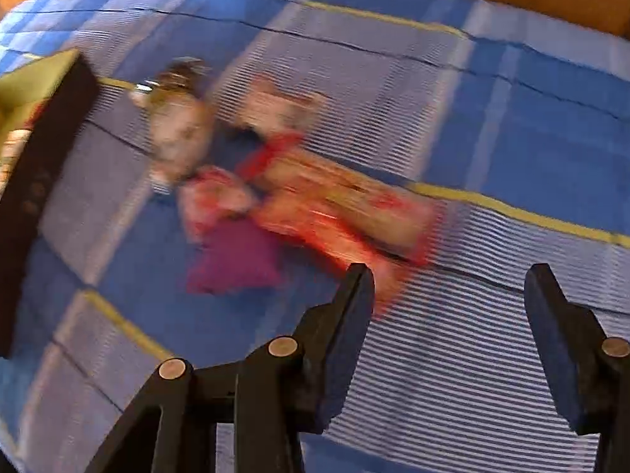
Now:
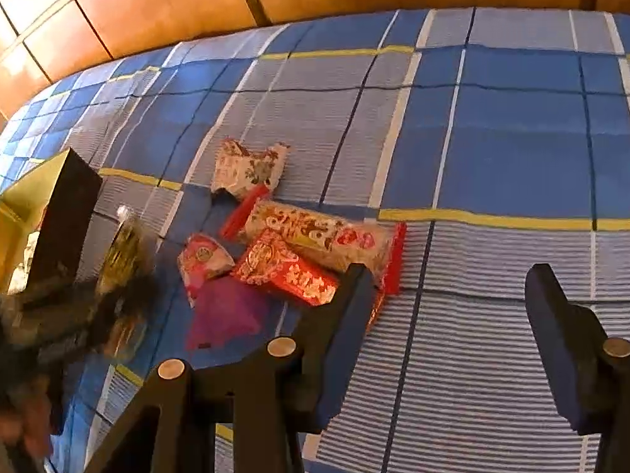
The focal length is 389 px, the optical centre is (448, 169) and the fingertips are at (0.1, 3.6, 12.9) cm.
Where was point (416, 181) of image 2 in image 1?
[454, 161]
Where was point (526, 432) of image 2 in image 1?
[533, 423]
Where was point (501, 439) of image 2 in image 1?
[508, 427]
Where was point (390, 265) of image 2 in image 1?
[423, 239]
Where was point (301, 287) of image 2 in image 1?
[329, 245]
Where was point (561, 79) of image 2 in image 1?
[597, 98]
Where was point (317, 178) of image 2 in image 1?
[353, 136]
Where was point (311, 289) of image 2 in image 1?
[339, 248]
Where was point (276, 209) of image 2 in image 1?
[307, 158]
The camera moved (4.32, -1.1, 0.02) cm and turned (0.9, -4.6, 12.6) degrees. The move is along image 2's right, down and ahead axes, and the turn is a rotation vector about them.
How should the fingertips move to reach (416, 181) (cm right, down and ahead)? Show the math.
Match in image 1: (454, 161)
Lens distortion: small
With the camera's turn undone = (454, 161) rotated by (-0.9, 4.6, -12.6) degrees = (484, 162)
Disparity in x = 484 - 416 = 68 px
Pixels from centre = 484 - 448 = 36 px
Depth = (focal length × move right - pixels from centre × move ahead) / disparity = (389 × 4.32 - 36 × 0.02) / 68 = (1680.48 - 0.72) / 68 = 1679.76 / 68 = 24.7 cm
Right of the camera = (x - centre x) × depth / focal length = (416 - 448) × 24.7 / 389 = -2.0 cm
Down from the camera = (y - centre y) × depth / focal length = (181 - 169) × 24.7 / 389 = 0.8 cm
Offset = (right, down, depth) - fingertips = (-2.0, 0.8, 24.7) - (0.1, 3.6, 12.9) = (-2.1, -2.8, 11.8) cm
Between the fingers? no
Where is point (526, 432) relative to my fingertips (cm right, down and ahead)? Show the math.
Match in image 1: (533, 423)
Lens distortion: too large to triangulate
Depth by eye ≈ 15.3 cm
Right of the camera ≈ 3.7 cm
Down from the camera ≈ 12.6 cm
Offset = (right, down, depth) - fingertips = (3.7, 12.6, 15.3) - (0.1, 3.6, 12.9) = (3.6, 9.0, 2.4) cm
Between the fingers? no
